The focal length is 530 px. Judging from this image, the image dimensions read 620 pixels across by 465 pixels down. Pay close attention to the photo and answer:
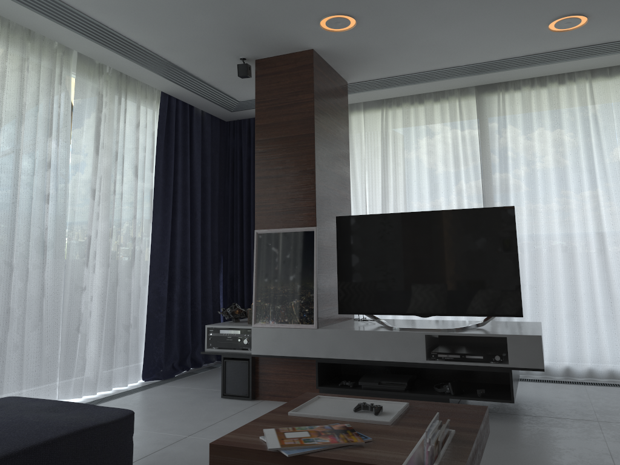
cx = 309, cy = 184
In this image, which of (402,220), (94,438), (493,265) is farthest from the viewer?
(402,220)

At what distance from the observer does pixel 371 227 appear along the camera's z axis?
150 inches

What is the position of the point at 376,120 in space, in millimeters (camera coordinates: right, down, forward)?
(671, -642, 5365)

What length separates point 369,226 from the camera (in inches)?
150

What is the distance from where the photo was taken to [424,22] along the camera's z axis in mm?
3641

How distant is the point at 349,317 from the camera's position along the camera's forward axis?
14.2ft

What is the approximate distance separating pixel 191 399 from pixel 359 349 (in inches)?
51.5

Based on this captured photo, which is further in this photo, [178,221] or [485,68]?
[178,221]

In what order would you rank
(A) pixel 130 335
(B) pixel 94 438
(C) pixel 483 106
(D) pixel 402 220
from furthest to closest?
(C) pixel 483 106
(A) pixel 130 335
(D) pixel 402 220
(B) pixel 94 438

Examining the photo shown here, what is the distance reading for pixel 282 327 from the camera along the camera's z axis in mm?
3751

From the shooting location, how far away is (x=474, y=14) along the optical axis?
3540 millimetres

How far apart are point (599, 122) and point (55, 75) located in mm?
4361

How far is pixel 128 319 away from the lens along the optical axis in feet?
14.2

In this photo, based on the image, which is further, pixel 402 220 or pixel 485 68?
pixel 485 68

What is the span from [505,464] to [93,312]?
3.03m

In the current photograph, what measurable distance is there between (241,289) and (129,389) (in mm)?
1608

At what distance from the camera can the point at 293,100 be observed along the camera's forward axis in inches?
159

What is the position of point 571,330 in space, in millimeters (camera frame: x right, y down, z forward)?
(2150, 1202, 4401)

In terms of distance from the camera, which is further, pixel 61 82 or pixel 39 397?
pixel 61 82

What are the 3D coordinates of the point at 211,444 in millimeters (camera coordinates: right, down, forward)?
(-322, 846, 1741)

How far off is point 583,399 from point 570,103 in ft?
7.94

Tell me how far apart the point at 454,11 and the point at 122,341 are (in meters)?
3.52

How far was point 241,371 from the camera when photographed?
3830 mm
